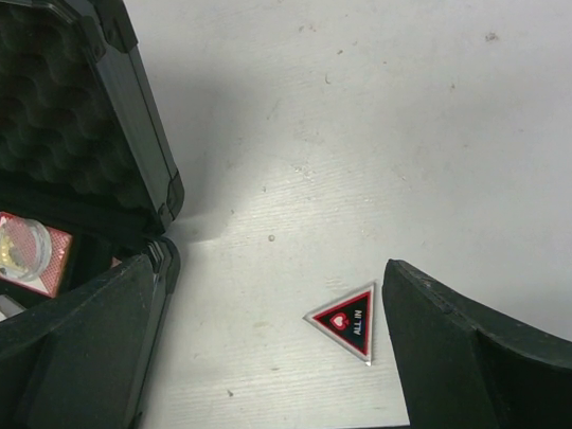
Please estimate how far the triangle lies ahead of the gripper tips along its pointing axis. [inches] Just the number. 4.1
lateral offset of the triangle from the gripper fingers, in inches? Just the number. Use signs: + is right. 2.5
